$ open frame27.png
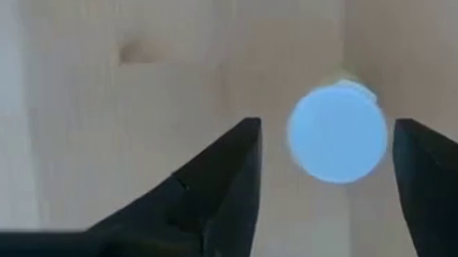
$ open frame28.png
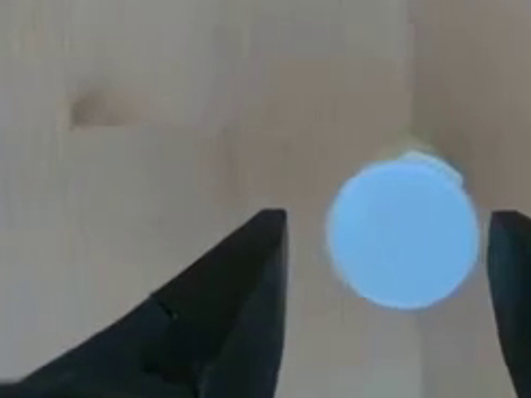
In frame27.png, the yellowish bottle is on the right.
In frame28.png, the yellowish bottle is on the right.
